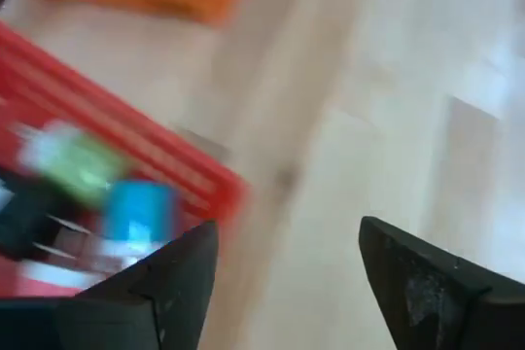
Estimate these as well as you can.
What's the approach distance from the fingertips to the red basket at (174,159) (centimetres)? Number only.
3

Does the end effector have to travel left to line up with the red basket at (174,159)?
Yes.

